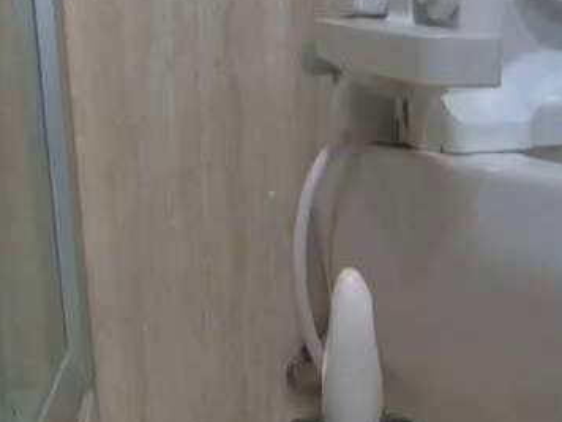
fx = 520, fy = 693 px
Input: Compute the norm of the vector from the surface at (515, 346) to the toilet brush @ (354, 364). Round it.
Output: The distance separating the surface at (515, 346) and the toilet brush @ (354, 364) is roughly 9 inches.
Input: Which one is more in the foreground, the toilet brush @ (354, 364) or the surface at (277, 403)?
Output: Depth-wise, of the toilet brush @ (354, 364) and the surface at (277, 403), the nearer is the toilet brush @ (354, 364).
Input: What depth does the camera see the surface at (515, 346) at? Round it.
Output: The distance between the camera and the surface at (515, 346) comes out to 14 inches.
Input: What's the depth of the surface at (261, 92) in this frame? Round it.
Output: From the viewpoint of this photo, the surface at (261, 92) is 32 inches away.
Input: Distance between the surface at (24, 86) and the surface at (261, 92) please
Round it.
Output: The actual distance between the surface at (24, 86) and the surface at (261, 92) is close to 13 inches.
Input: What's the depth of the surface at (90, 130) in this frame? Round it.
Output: The range from the camera to the surface at (90, 130) is 31 inches.
